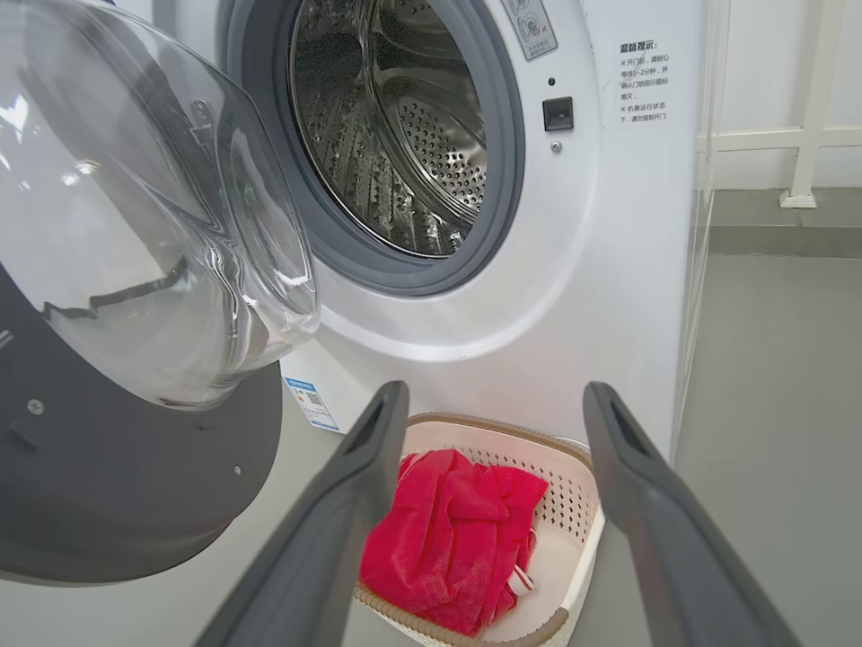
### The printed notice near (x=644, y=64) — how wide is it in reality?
3.1 cm

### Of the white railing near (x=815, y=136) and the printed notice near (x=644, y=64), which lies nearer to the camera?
The printed notice

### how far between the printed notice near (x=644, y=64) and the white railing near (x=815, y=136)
101.9 cm

